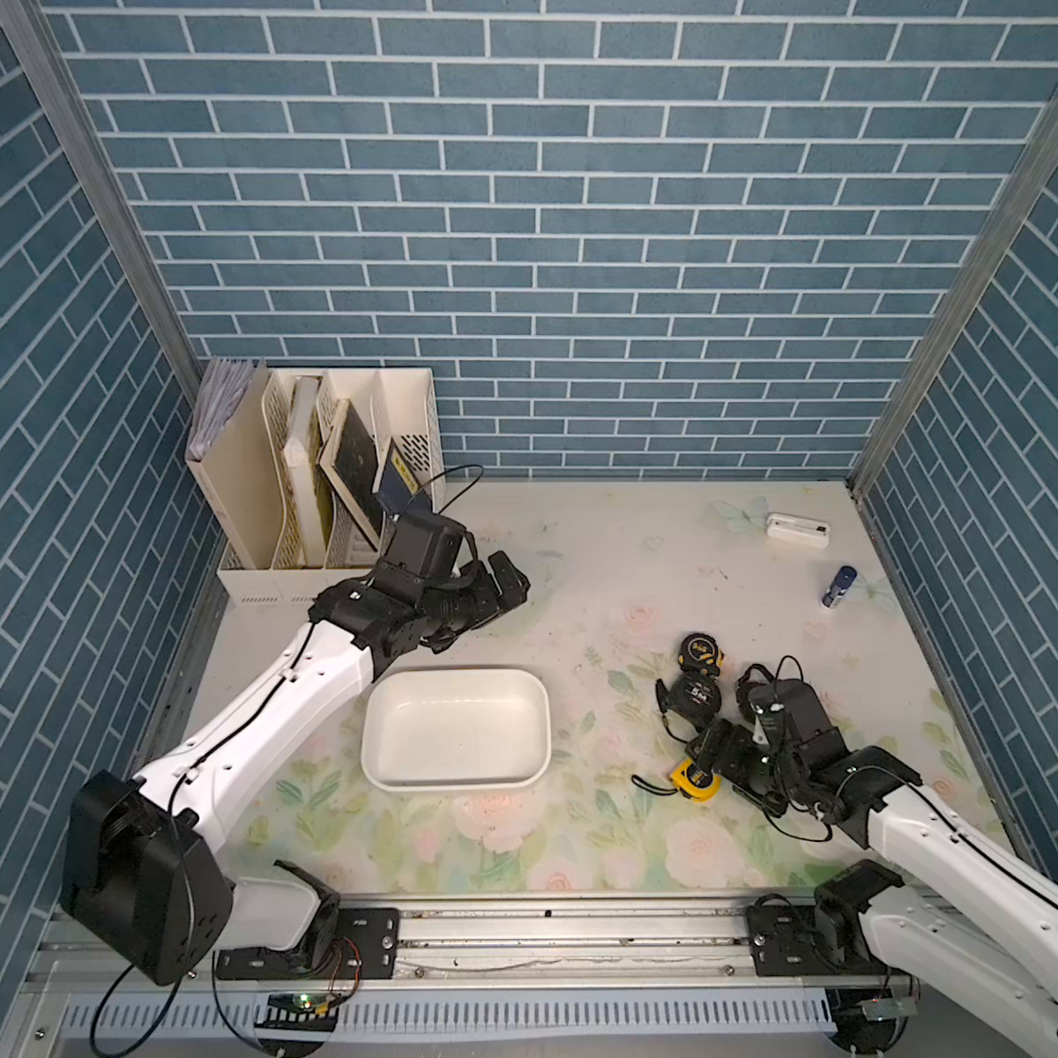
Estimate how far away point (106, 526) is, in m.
0.87
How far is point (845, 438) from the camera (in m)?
1.20
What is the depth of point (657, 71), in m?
0.76
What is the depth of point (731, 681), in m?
0.97
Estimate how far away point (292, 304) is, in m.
0.99
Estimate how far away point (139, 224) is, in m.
0.89
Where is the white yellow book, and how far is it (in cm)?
(308, 456), 90.0 cm
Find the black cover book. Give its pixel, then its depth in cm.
(349, 463), 100.9 cm
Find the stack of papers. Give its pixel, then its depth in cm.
(226, 383), 94.4 cm
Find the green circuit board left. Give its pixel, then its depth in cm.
(301, 1010), 72.7 cm
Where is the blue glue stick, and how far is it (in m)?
(846, 575), 0.992 m
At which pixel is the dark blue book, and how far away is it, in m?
(405, 498), 1.081 m
